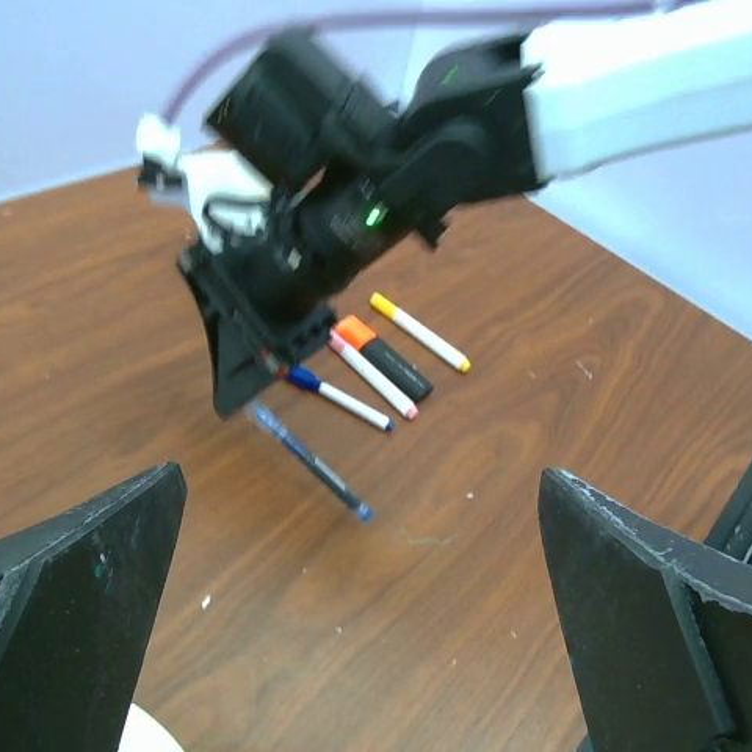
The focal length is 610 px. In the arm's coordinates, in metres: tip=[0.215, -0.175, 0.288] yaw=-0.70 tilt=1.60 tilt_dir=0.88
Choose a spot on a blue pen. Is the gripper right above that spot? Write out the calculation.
Blue pen: pixel (262, 415)
Going straight down, the gripper lands at: (290, 750)
Offset right in the image ~ -0.048 m
Offset up in the image ~ 0.238 m
Image right, in the arm's axes = (cos(yaw), sin(yaw)) = (cos(-0.70), sin(-0.70)) = (0.765, -0.644)
Image up, in the arm's axes = (-sin(yaw), cos(yaw)) = (0.644, 0.765)
Move = offset right * image right + offset up * image up = -0.048 * (0.765, -0.644) + 0.238 * (0.644, 0.765) = (0.117, 0.213) m
Goal = tip + move = (0.215, -0.175) + (0.117, 0.213) = (0.332, 0.038) m
Distance to move = sqrt(0.117**2 + 0.213**2) = 0.243 m
Lined up (within 0.02 m)? 0.243 >= 0.02, so no
